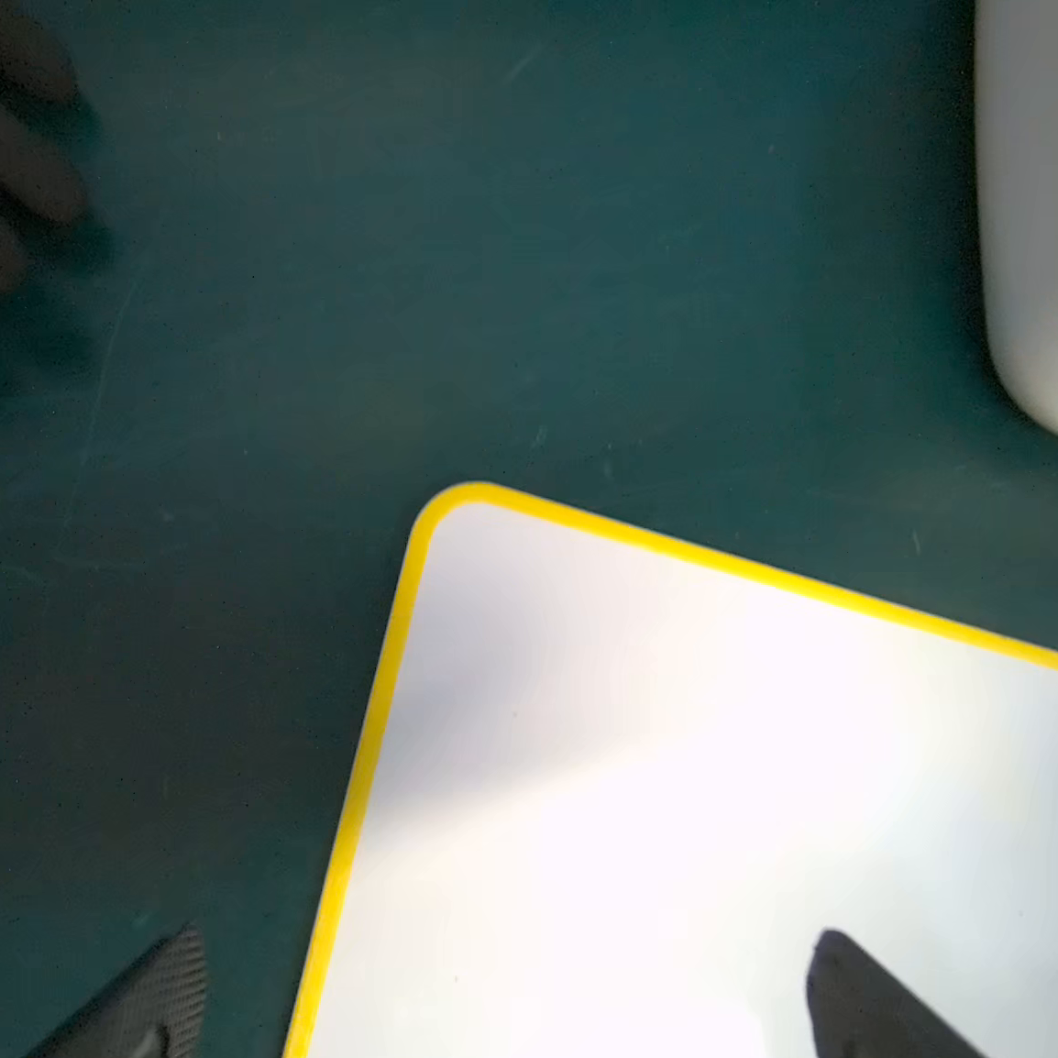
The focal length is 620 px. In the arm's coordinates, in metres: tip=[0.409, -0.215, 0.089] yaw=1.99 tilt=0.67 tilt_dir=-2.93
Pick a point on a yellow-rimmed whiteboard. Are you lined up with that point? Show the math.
Yellow-rimmed whiteboard: pixel (691, 758)
Where the gripper would land, going straight down: (458, 841)
Gap right in the picture ≈ 0.067 m
Gap up in the picture ≈ 0.020 m
Picture right, in the arm's axes = (cos(yaw), sin(yaw)) = (cos(1.99), sin(1.99)) = (-0.407, 0.913)
Picture up, in the arm's axes = (-sin(yaw), cos(yaw)) = (-0.913, -0.407)
Move = gap right × picture right + gap up × picture up = 0.067 × (-0.407, 0.913) + 0.020 × (-0.913, -0.407) = (-0.046, 0.053) m
Goal = tip + move = (0.409, -0.215) + (-0.046, 0.053) = (0.363, -0.162) m
Distance to move = √((-0.046)² + 0.053²) = 0.070 m
Lined up (within 0.02 m)? 0.070 ≥ 0.02, so no
